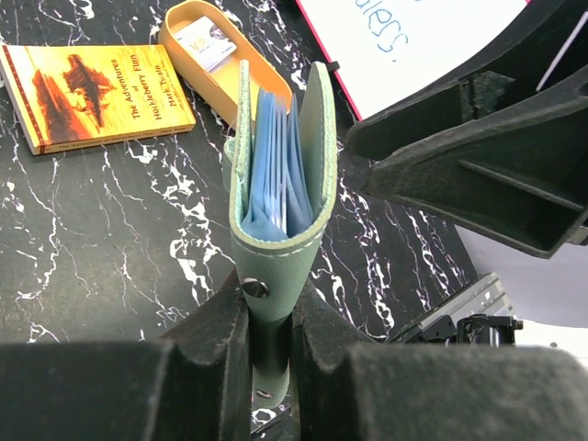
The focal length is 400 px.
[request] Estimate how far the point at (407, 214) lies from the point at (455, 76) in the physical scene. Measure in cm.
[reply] Approx. 52.0 centimeters
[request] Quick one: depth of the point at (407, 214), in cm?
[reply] Approx. 68.2 centimeters
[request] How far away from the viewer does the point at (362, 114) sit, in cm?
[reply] Approx. 64.6 centimeters
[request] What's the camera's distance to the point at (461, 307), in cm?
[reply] Approx. 67.5 centimeters
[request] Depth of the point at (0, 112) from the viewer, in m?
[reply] Approx. 0.364 meters
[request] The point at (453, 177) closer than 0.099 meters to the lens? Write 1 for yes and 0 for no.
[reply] 0
